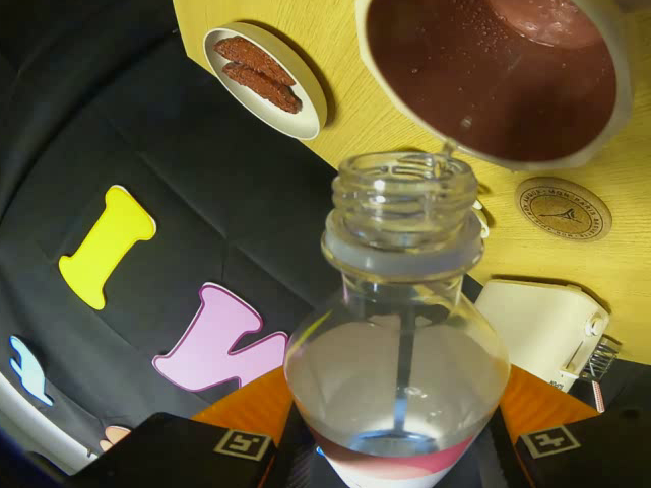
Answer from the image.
> How far away does point (624, 145) sit from the point where this was shot?
The camera sees point (624, 145) at a depth of 13.5 centimeters.
> Could you tell me how far apart the coaster at (564, 208) and the uncapped bottle at (396, 350) really are?
The distance from the coaster at (564, 208) to the uncapped bottle at (396, 350) is 25.9 centimeters.
> So how far away from us is point (251, 185) in this picture?
In camera coordinates, point (251, 185) has a depth of 66.7 centimeters.
> So how far is point (251, 185) from the cup at (498, 61)?
The segment joining point (251, 185) and the cup at (498, 61) has a length of 60.4 centimeters.
> How far are point (624, 145) and point (348, 9) from each other?
The vector from point (624, 145) to point (348, 9) has a length of 22.6 centimeters.
